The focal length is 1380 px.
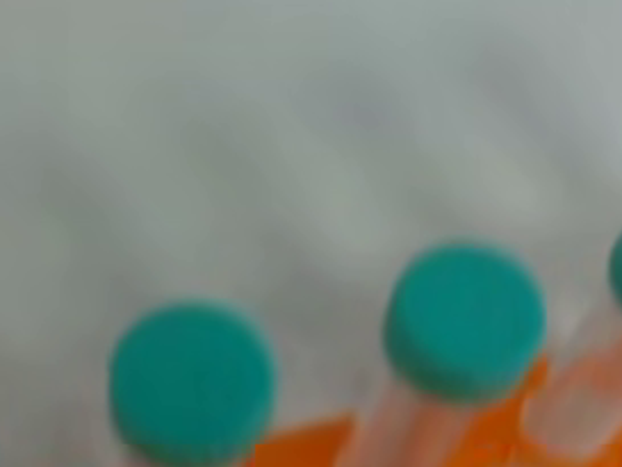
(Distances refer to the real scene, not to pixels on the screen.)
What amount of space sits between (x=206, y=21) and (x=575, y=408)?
0.161 m

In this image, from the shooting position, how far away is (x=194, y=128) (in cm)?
34.0

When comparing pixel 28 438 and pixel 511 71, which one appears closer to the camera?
pixel 28 438

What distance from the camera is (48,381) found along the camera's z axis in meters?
0.298

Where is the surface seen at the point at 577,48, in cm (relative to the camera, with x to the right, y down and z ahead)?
(7.2, -5.0, 37.3)

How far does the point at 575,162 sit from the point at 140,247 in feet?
0.374

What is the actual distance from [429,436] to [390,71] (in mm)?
154

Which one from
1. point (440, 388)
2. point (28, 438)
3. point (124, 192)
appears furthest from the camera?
point (124, 192)

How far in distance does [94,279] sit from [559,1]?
155 millimetres

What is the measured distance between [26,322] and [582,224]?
0.449 ft

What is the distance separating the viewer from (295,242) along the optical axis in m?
0.327

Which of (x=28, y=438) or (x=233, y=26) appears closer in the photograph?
(x=28, y=438)

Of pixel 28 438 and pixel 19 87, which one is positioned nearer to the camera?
pixel 28 438

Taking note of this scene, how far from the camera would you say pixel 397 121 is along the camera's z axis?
0.351 meters

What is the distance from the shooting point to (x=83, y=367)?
30.1cm

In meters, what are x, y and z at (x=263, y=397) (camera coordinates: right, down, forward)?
(-0.006, 0.022, 0.183)

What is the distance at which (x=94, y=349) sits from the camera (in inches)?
11.95

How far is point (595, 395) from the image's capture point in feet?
0.778

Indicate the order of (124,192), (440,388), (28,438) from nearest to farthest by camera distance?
(440,388) < (28,438) < (124,192)

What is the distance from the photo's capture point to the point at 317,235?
32.9cm

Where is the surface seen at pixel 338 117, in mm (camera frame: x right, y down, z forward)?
(7, -29, 349)

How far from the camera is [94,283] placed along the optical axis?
313 millimetres

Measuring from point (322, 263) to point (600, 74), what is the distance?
0.100 m
